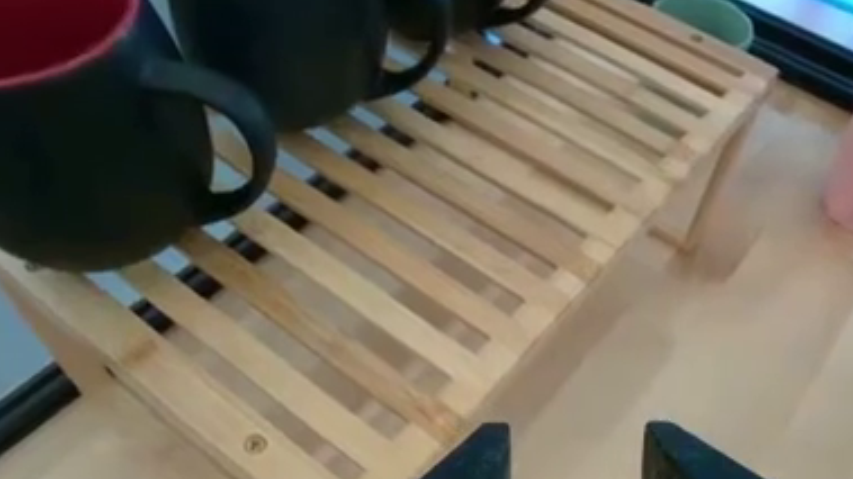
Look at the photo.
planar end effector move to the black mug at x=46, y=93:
Left: 6.4 inches / up: 1.8 inches.
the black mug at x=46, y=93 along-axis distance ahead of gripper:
6.0 inches.
